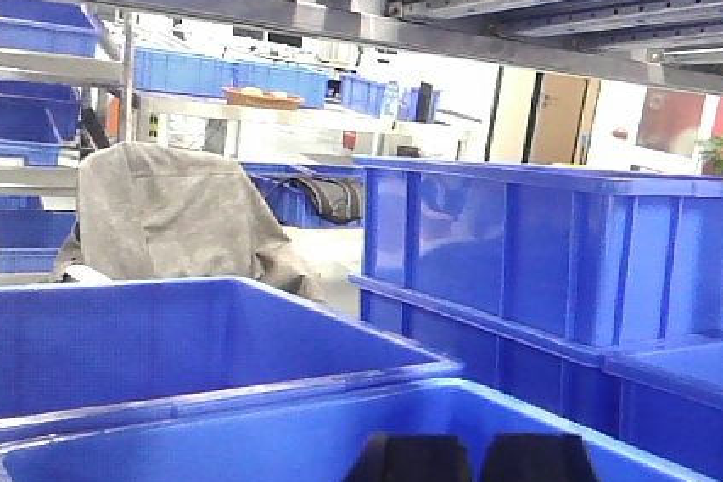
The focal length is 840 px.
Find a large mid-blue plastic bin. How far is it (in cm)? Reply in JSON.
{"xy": [588, 257], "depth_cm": 75.3}
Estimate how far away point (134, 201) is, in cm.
195.4
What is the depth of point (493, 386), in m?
0.853
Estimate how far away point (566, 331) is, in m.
0.772
